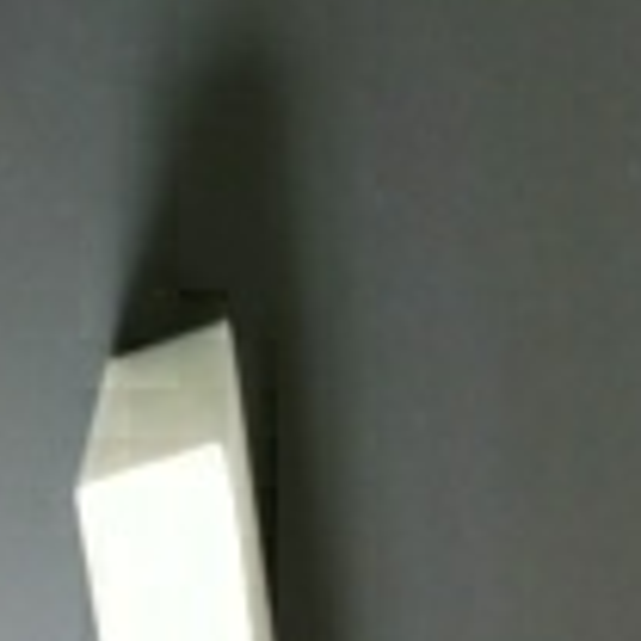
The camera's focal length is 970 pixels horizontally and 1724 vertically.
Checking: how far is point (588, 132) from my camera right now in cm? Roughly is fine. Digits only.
16

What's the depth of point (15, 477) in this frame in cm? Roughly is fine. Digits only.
16

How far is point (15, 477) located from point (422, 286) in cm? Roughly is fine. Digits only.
7

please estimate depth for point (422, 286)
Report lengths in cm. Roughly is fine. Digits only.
16

